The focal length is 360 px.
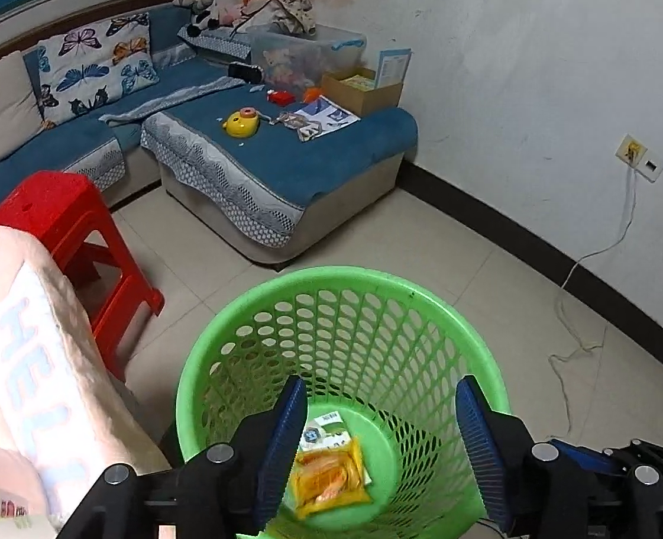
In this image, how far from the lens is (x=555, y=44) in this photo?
83.8 centimetres

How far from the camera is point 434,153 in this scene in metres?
1.378

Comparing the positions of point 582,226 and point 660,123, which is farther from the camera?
point 582,226

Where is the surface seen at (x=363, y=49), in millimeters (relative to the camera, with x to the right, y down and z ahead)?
(102, -890, 1281)

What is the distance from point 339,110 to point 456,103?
433mm

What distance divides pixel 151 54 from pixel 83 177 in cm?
127.3

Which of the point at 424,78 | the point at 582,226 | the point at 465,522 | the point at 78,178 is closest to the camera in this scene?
the point at 465,522

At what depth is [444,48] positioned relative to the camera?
1103 millimetres

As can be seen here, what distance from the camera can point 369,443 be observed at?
46.3cm

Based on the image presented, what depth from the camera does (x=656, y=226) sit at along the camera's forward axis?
88.4 centimetres

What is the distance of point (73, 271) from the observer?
3.167 ft

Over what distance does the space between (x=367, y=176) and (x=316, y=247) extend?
11.83 inches

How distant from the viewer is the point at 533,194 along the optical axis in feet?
3.878

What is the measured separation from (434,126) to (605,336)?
1.079 metres

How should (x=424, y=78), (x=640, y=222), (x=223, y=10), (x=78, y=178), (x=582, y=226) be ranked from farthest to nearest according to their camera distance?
(x=223, y=10) > (x=424, y=78) > (x=582, y=226) > (x=640, y=222) > (x=78, y=178)

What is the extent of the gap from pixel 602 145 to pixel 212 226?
1360 millimetres

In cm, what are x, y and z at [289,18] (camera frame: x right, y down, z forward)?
(-22.2, -111.1, 133.4)

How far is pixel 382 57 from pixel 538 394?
1.227 metres

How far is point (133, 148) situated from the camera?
46.61 inches

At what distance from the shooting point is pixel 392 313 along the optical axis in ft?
1.197

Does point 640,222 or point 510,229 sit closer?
point 640,222

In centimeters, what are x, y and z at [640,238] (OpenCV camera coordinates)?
(108.6, -13.4, 95.0)

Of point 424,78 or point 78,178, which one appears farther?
point 424,78
